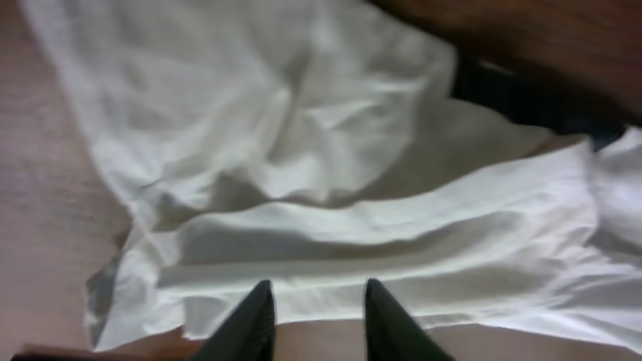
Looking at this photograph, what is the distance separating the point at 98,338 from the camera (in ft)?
0.529

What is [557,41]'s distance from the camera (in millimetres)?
124

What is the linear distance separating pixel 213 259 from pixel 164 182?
0.120ft

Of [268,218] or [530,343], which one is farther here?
[530,343]

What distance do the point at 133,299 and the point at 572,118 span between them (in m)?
0.218

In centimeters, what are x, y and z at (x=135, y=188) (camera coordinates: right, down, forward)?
(-7.1, 0.3, 12.3)

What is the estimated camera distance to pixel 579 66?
129 mm

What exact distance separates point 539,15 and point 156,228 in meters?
0.167

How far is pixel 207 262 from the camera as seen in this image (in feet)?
0.437

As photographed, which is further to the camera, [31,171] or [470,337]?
[470,337]

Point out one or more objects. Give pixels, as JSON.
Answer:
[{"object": "shirt", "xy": [351, 202]}]

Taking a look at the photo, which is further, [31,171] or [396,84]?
[31,171]

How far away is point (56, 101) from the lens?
0.136 metres

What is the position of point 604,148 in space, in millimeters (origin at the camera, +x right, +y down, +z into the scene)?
(127, -14, 145)

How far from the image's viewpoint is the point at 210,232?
0.431 ft

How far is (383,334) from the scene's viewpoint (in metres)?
0.068

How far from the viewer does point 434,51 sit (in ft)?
0.382

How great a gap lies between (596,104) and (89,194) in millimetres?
242
